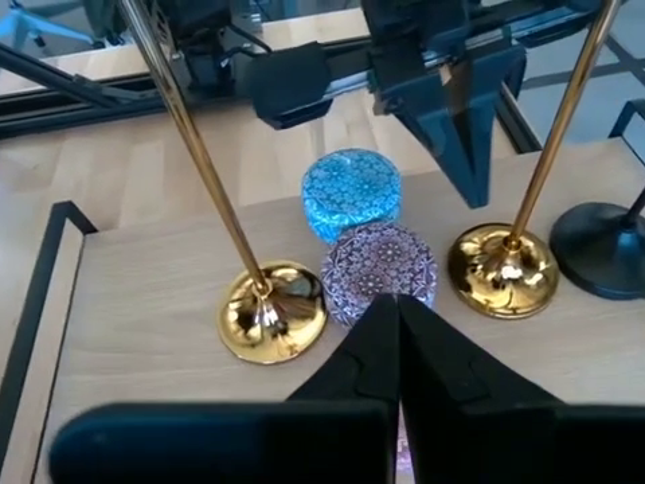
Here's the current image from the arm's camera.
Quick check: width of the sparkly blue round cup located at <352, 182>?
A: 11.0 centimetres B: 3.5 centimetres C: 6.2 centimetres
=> C
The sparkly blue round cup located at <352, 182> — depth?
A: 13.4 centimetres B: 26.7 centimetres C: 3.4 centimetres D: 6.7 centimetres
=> B
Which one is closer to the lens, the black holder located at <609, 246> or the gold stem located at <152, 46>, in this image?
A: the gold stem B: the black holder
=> A
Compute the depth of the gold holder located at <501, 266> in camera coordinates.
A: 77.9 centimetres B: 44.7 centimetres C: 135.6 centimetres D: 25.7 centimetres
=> D
